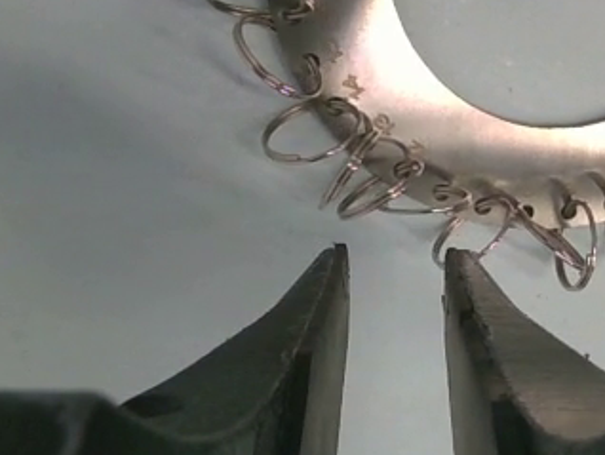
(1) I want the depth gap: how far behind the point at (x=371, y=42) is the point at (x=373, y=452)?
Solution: Approx. 4.3 cm.
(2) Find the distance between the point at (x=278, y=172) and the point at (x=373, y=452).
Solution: Approx. 8.6 cm.
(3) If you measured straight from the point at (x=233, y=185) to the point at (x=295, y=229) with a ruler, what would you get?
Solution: Approx. 1.9 cm.
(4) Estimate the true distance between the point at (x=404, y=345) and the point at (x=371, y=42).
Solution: Approx. 8.1 cm.
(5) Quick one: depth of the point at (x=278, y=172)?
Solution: Approx. 18.0 cm.
